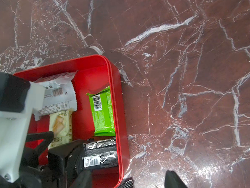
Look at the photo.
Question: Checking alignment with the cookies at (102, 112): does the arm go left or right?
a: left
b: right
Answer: a

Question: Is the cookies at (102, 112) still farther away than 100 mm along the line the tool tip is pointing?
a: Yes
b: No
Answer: a

